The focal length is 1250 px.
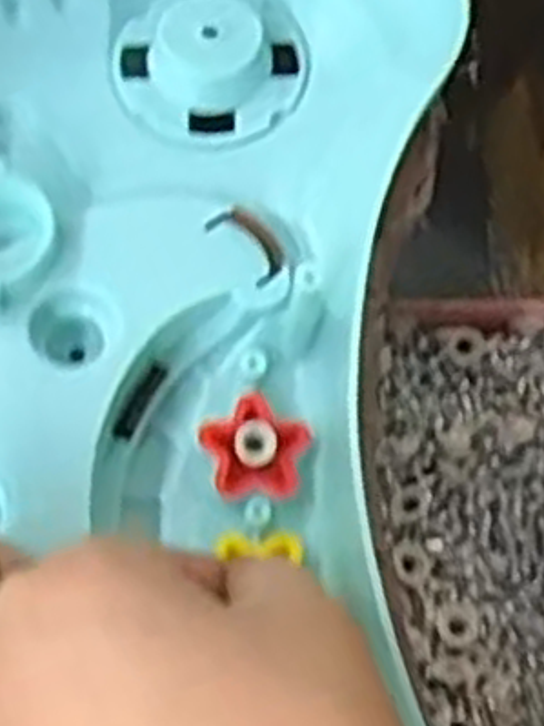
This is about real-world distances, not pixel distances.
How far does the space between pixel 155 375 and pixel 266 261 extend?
41mm

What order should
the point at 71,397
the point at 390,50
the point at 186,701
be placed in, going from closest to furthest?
1. the point at 186,701
2. the point at 71,397
3. the point at 390,50

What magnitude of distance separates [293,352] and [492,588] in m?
0.077

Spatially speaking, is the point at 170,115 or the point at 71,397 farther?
the point at 170,115

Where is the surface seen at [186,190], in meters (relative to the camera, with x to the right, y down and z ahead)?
(-0.022, -0.045, 0.321)

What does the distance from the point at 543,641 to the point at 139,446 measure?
10.9 centimetres

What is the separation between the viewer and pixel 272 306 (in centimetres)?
31.1

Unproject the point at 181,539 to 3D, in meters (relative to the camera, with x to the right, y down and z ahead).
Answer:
(-0.022, 0.042, 0.303)

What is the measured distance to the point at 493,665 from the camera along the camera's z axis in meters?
0.308

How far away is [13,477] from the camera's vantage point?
0.288m

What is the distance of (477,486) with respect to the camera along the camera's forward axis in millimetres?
336

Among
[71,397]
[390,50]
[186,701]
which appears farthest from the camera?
[390,50]

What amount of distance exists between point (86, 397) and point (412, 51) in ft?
0.402

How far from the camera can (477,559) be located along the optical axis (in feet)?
1.072

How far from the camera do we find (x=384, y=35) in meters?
0.332

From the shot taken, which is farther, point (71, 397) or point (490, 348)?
point (490, 348)

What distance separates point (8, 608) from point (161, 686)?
34mm

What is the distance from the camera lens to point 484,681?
30.5 cm

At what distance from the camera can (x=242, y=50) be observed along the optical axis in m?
0.329

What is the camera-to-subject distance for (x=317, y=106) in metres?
0.337

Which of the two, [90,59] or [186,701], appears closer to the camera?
[186,701]

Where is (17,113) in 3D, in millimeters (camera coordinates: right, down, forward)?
(-69, -67, 331)
